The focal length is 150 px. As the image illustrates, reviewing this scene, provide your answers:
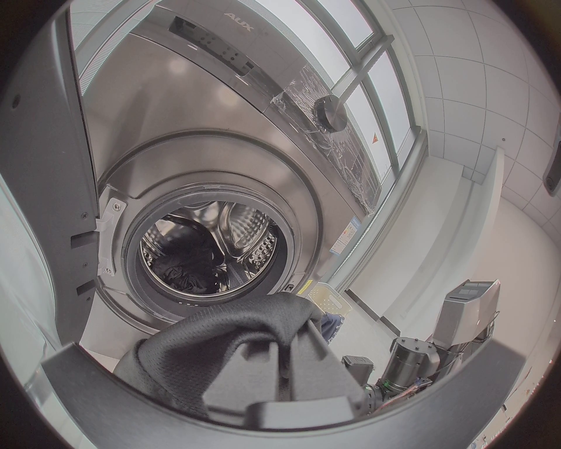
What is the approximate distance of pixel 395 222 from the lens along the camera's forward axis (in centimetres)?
201.4

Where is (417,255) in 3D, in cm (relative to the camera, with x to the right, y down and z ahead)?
(197.7, 44.8, 170.7)

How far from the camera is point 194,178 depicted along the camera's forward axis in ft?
0.559

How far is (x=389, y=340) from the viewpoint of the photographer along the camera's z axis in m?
1.468

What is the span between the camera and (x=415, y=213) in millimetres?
1840

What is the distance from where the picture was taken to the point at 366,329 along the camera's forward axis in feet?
5.053

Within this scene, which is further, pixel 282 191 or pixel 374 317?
pixel 374 317

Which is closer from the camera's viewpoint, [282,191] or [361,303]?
[282,191]

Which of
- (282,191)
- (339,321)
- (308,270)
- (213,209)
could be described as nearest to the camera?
(282,191)

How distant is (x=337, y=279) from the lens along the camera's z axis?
2.044 metres

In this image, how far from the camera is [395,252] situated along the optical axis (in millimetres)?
1923

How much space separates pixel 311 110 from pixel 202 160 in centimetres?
16.2

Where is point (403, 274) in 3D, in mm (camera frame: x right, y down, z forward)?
(1781, 728, 1775)

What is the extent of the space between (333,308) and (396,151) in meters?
2.303

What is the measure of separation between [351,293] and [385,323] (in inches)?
29.87

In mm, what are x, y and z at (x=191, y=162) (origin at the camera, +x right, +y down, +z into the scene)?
(-108, -75, 162)

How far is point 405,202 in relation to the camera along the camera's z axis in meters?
1.954

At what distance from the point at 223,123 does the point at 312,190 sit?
0.174 m

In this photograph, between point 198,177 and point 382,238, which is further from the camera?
point 382,238

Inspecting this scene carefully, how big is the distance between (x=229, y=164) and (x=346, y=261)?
219.9cm

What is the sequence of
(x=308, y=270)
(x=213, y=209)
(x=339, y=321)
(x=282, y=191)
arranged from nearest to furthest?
(x=282, y=191)
(x=308, y=270)
(x=213, y=209)
(x=339, y=321)

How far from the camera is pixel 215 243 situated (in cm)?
54.1

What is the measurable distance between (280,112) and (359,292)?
102.39 inches
